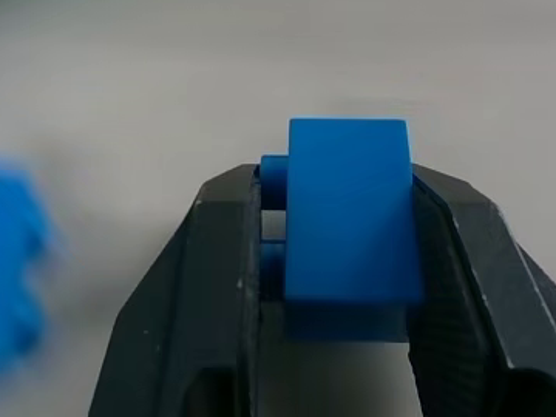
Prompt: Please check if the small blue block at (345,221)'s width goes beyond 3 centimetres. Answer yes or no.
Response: No.

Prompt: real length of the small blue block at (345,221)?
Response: 3.2 centimetres.

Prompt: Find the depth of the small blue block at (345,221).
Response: 8.3 centimetres.

